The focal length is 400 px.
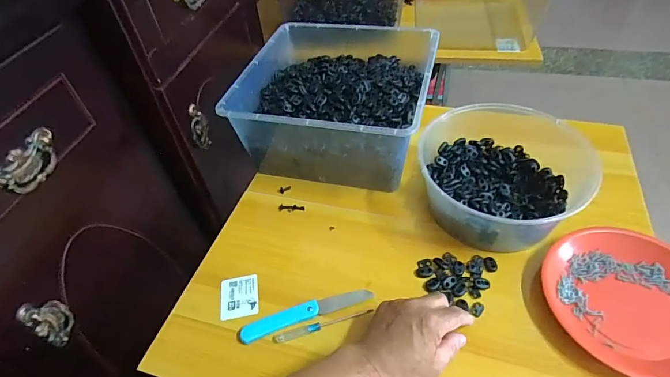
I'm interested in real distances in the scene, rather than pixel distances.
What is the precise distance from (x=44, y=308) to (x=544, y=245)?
2.120 feet

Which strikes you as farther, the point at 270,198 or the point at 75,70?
the point at 270,198

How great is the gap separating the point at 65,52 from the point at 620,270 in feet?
2.40

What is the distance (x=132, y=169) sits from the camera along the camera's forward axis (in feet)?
2.05

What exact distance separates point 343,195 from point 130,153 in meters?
0.34

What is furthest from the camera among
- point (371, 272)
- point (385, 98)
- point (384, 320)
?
point (385, 98)

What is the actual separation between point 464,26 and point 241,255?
2.709 feet

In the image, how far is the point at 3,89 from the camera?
406 millimetres

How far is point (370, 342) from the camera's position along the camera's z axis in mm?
424

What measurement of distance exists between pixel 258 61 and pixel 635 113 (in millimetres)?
1594

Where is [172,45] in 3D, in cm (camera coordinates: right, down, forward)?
(-24.6, -21.6, 59.7)

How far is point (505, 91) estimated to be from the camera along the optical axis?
184.9cm

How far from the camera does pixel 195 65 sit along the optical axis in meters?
0.67

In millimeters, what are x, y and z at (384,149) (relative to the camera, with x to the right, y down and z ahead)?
(71, -57, 567)

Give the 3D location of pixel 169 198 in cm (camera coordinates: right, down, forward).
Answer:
(-29.9, 1.8, 71.6)

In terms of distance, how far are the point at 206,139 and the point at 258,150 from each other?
0.15 m

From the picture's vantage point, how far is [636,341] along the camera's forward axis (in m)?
0.45

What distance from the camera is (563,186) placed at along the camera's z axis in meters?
0.57

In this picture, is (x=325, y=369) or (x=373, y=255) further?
(x=373, y=255)

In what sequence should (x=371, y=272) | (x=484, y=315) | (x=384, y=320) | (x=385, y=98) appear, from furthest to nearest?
(x=385, y=98) > (x=371, y=272) > (x=484, y=315) > (x=384, y=320)

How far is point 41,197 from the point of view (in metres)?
0.45

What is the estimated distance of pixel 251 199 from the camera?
0.65m

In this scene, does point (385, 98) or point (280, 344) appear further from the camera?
point (385, 98)
